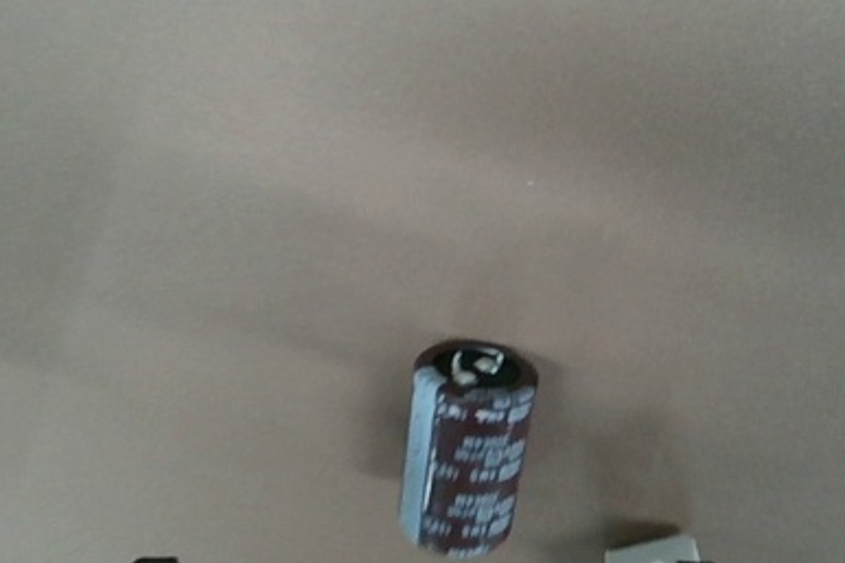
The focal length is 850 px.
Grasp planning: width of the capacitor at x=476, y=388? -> ~0.027 m
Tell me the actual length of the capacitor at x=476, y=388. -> ~0.053 m
